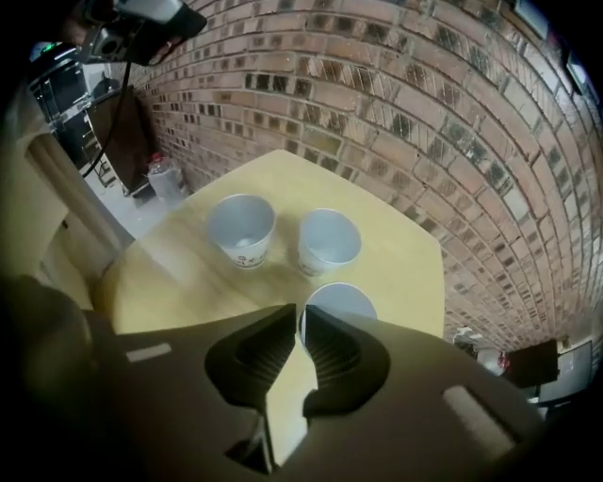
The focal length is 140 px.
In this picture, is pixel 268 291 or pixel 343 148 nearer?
pixel 268 291

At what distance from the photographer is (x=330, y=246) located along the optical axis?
20.8 centimetres

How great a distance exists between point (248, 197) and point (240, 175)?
19.8cm

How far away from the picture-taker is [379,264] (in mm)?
258

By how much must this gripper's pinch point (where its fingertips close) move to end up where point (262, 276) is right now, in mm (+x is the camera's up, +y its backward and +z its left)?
(-8, -97, 51)

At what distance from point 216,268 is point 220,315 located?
0.226ft

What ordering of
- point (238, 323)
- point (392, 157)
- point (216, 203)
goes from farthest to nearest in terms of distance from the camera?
point (392, 157), point (216, 203), point (238, 323)

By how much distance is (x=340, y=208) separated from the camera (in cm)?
32.3

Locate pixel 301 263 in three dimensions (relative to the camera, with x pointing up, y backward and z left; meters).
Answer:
(-0.040, -0.200, 0.001)

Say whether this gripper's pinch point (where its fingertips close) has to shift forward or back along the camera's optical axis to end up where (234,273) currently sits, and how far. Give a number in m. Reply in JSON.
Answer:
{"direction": "forward", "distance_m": 0.089}

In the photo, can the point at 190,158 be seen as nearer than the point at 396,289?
No

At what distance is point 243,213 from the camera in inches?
7.20

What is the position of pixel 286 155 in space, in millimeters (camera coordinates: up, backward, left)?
(250, -416, 46)

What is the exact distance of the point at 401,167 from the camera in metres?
0.299

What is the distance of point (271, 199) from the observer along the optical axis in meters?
0.294

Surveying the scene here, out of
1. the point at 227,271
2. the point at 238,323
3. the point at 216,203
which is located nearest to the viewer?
the point at 238,323

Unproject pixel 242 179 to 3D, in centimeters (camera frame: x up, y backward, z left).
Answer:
(13.2, -31.2, 13.9)

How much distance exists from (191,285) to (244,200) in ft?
0.479

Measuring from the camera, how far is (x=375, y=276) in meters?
0.241

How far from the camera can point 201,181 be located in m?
0.883

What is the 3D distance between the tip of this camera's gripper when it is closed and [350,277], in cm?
15.5

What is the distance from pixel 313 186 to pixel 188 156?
0.980 m

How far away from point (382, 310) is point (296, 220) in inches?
8.80

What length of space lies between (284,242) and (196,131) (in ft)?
2.718

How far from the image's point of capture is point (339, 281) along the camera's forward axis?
223 millimetres

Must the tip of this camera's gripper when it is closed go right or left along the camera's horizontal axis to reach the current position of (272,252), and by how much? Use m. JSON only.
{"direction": "left", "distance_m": 0.039}

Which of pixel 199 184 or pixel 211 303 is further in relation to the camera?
pixel 199 184
